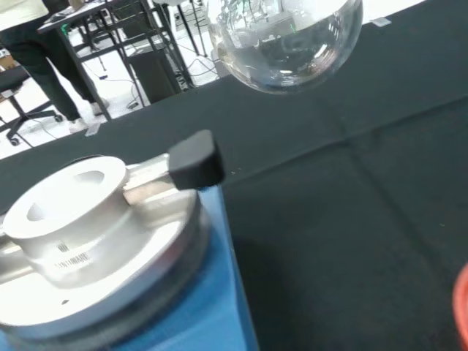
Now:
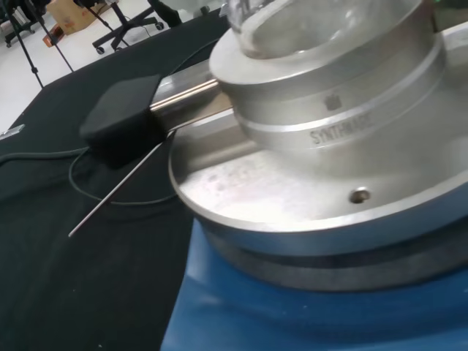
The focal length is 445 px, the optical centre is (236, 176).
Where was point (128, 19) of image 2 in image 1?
[25, 111]
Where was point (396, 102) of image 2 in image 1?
[101, 246]
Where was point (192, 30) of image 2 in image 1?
[61, 148]
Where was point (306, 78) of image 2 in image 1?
[46, 236]
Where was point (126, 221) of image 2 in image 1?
out of view
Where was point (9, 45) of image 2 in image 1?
out of view
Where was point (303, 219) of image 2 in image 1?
[37, 314]
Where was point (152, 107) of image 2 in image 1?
out of view
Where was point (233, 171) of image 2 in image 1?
[14, 286]
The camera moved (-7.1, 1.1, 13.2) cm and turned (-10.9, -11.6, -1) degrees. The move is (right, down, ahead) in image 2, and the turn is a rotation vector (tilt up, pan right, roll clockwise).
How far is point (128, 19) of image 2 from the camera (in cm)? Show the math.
In image 1: (25, 111)
Lens distortion: small
With the camera's turn undone = (25, 111) rotated by (10.9, 11.6, 1) degrees = (122, 26)
Shift in y = 26 - 19 = 7 px, too small to triangulate
Depth by eye: about 406.6 cm
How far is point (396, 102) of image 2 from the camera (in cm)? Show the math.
In image 1: (101, 246)
Lens distortion: small
With the camera's turn undone = (101, 246) rotated by (10.9, 11.6, 1) degrees = (196, 158)
Shift in x = 196 - 396 = -200 px
Pixels from centre = 196 - 236 = -40 px
Depth = (focal length * move right - pixels from centre * move ahead) / shift = (445 * (-7.1) - (-40) * 13.2) / (-200) = (-3159.5 - (-528)) / (-200) = -2631.5 / (-200) = 13.2 cm
